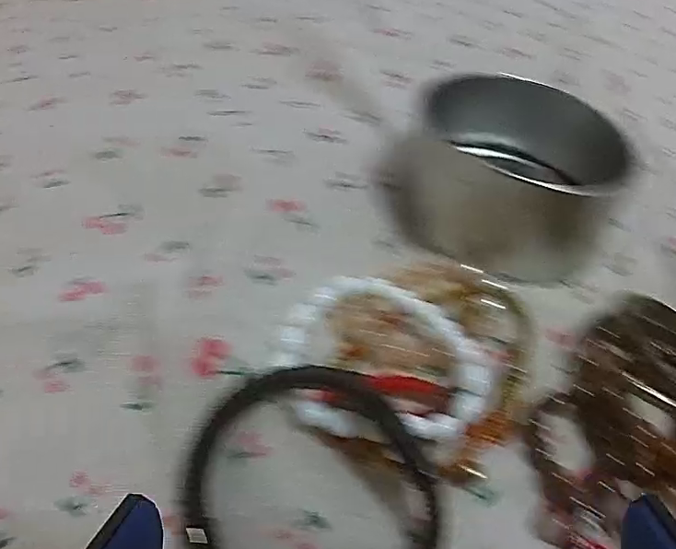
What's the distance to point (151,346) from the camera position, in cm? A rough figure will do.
17

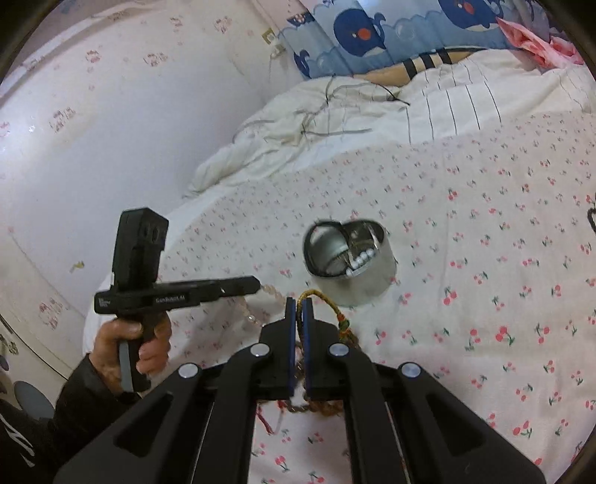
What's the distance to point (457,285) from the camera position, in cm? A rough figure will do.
17

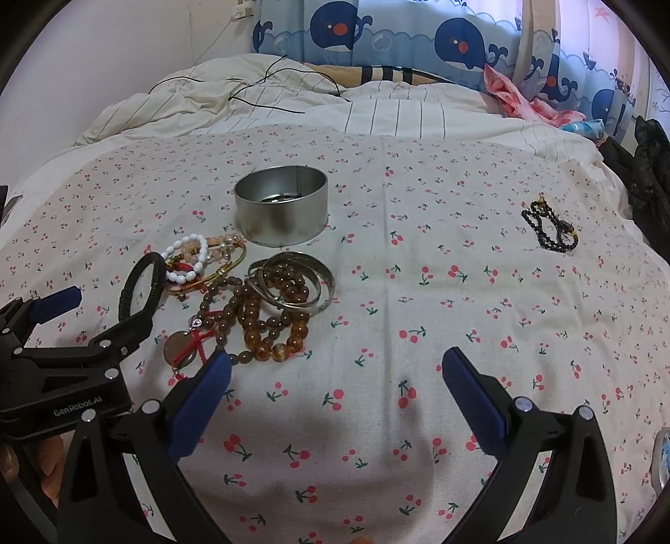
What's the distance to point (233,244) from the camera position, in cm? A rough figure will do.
24

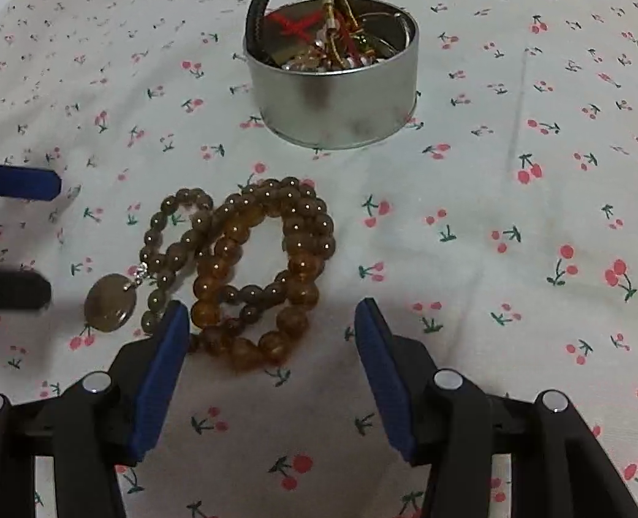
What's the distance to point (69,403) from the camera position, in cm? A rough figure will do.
6

